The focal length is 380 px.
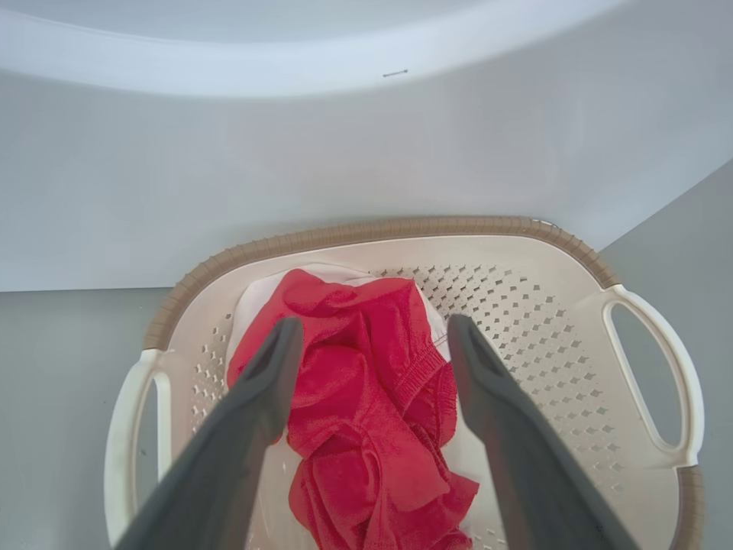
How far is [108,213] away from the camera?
198mm

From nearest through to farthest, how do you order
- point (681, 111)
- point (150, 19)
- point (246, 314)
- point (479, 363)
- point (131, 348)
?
point (479, 363) → point (150, 19) → point (681, 111) → point (246, 314) → point (131, 348)

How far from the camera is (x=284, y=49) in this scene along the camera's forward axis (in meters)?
0.135

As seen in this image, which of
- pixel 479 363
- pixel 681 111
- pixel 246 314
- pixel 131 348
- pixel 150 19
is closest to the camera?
pixel 479 363

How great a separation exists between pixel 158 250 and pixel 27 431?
0.611ft

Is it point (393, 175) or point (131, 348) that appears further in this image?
point (131, 348)

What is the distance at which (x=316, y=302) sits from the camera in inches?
7.89

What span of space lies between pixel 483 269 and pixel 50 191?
0.255 meters

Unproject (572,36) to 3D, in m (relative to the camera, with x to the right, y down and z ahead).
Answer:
(0.074, -0.086, 0.129)

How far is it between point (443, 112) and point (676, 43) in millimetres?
92

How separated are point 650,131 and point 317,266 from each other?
7.88 inches

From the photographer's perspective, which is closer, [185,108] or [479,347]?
[479,347]

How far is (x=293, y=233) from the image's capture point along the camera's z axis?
0.238m

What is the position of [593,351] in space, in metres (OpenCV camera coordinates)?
(0.139, 0.047, 0.226)

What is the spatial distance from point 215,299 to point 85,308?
0.564 feet

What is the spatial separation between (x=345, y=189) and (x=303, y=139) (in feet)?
0.139

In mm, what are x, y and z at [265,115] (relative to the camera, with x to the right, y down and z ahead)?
(-42, -67, 155)

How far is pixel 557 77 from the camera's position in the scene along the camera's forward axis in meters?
0.145

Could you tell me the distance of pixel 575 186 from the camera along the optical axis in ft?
0.725

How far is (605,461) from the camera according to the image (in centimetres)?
21.7

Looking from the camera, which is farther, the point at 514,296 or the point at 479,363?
the point at 514,296

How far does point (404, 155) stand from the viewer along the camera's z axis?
182 millimetres

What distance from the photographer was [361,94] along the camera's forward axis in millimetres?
149
